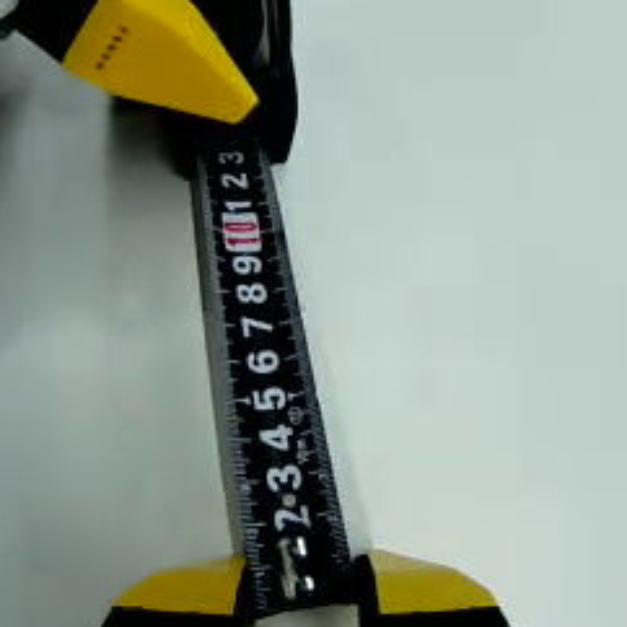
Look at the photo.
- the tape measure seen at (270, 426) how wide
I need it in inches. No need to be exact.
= 1
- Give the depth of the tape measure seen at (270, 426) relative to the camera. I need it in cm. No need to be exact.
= 13
